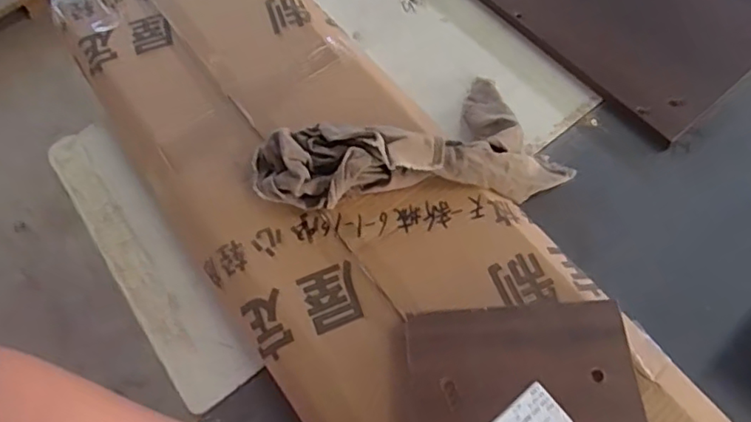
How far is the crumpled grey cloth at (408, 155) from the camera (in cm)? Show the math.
Endpoints: (253, 184), (575, 173)
Real span: about 34.1 cm
Span in the image = sqrt((575 - 253)^2 + (184 - 173)^2) = 322 px
Focal length: about 580 px
Depth = focal length * real span / span in the image = 580 * 34.1 / 322 = 61.4 cm
